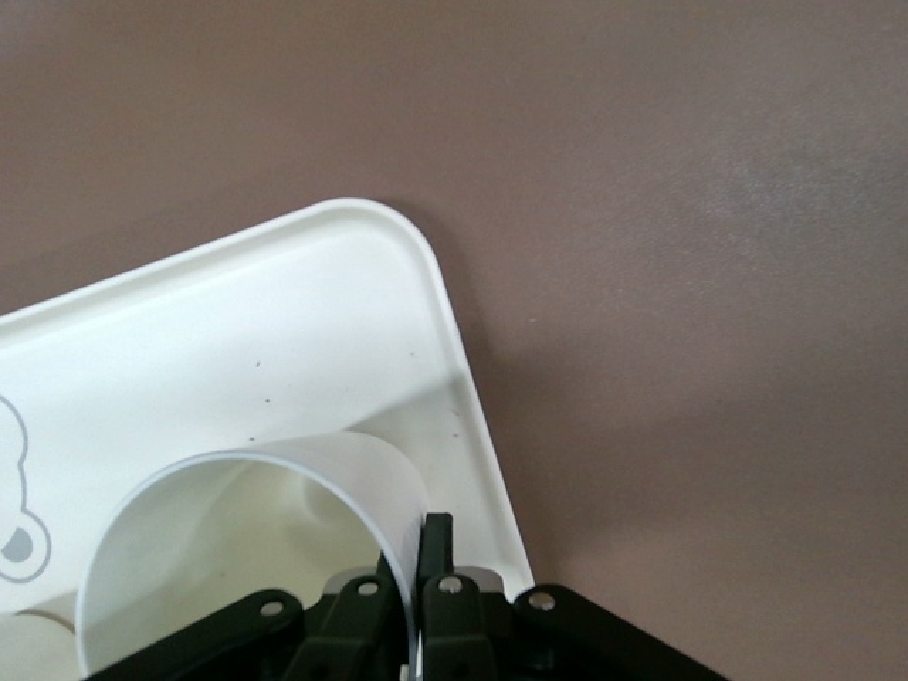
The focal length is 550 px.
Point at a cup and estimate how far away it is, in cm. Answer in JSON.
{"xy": [288, 514], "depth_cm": 19.6}
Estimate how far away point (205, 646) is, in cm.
9.7
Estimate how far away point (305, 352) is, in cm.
20.6
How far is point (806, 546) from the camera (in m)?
0.190
